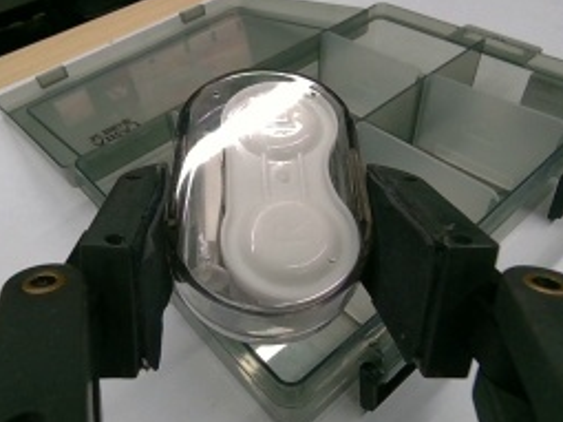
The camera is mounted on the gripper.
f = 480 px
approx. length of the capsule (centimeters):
5.6
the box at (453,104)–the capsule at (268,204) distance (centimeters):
15.7
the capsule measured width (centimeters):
3.8
